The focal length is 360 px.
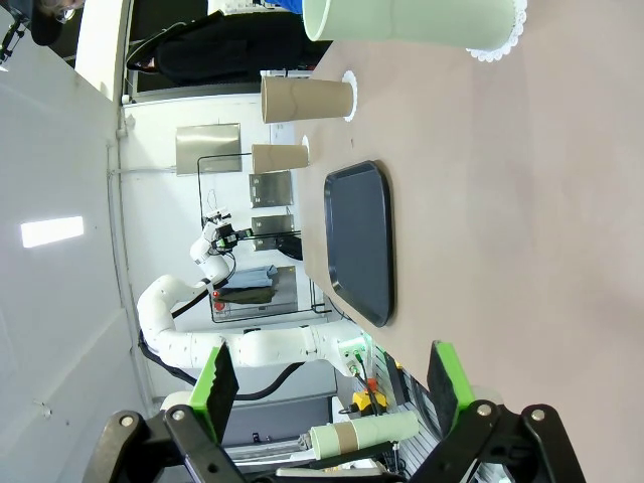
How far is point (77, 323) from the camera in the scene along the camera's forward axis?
263.8cm

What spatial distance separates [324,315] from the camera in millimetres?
4602

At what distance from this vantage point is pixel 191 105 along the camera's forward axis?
411.7 centimetres

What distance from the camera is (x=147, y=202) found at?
4064 mm

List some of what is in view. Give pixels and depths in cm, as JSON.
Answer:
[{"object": "mint cup", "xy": [412, 19], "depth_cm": 21.2}]

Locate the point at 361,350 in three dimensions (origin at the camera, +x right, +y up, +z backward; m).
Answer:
(0.111, -0.285, -1.067)

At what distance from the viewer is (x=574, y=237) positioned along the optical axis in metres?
0.218

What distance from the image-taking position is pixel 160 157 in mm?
4068

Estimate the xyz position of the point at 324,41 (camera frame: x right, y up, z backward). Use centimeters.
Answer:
(0.0, 146.7, -221.8)

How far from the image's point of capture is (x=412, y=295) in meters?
0.484

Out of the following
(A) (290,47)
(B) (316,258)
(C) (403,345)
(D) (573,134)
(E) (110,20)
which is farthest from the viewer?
(E) (110,20)

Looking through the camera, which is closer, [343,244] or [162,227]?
[343,244]

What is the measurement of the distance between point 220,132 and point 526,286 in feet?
14.614

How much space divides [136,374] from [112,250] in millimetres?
1512

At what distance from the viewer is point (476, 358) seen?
34.9 centimetres

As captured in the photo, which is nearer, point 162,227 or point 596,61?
point 596,61

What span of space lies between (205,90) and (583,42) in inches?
187.00

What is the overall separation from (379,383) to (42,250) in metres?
2.597
